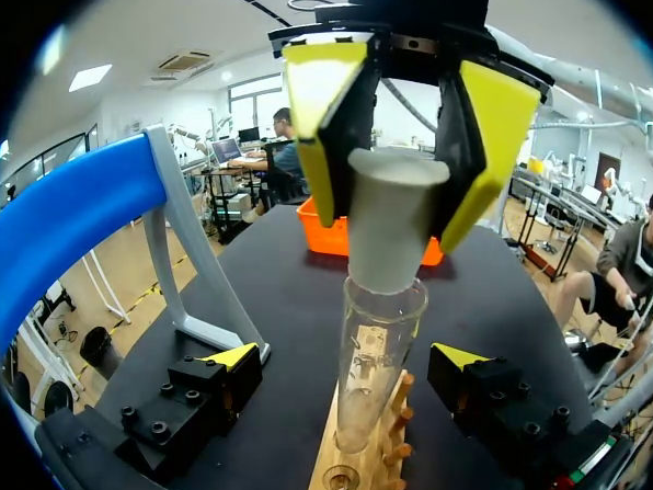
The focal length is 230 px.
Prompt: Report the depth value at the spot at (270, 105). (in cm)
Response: Somewhere near 501.4 cm.

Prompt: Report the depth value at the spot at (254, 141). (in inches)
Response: Depth: 203.3 in.

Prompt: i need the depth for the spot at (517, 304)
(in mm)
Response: Somewhere near 299 mm.

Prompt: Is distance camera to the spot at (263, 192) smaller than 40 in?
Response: Nope

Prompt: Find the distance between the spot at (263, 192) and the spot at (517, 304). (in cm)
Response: ~142.1 cm

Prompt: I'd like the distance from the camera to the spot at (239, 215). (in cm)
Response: Depth: 244.8 cm.

